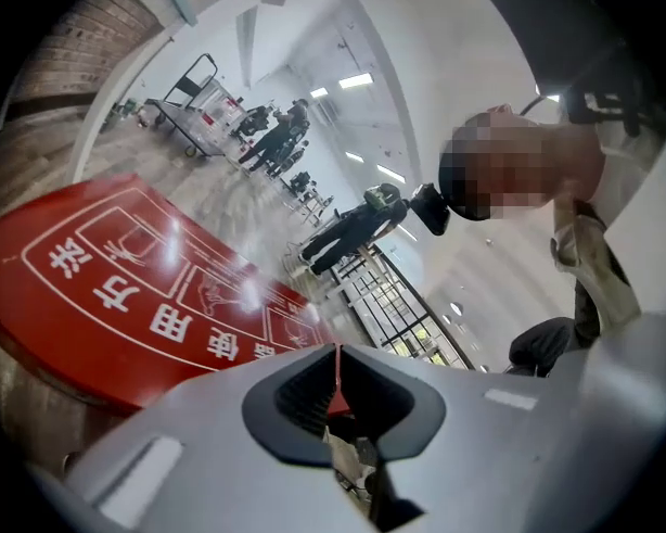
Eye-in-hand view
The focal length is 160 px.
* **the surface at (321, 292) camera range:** 206.0 cm
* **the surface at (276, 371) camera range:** 6.8 cm
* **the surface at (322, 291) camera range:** 213.8 cm
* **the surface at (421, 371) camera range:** 6.2 cm
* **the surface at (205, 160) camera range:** 143.5 cm
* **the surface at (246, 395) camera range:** 5.0 cm
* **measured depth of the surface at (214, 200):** 118.9 cm
